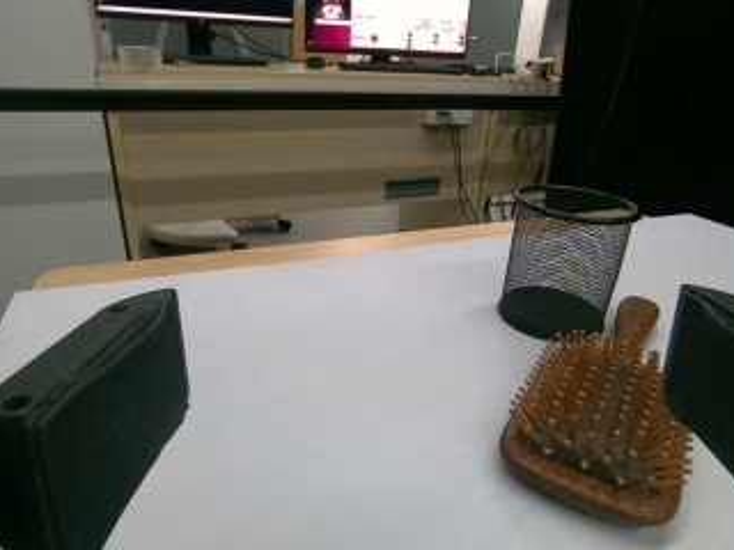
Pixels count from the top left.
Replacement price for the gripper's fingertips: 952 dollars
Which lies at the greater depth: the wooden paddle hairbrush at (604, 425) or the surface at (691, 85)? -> The surface at (691, 85)
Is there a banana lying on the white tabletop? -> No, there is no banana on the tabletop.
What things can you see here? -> Hairbrush, mesh pen holder, table, monitors, cables, gripper jaws
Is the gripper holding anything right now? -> No, its jaws are open and it isn't holding anything.
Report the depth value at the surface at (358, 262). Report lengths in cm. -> 48.8 centimetres
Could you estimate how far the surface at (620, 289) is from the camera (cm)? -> 45.8 centimetres
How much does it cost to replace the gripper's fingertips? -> Replacing the fingertips costs 952 dollars.
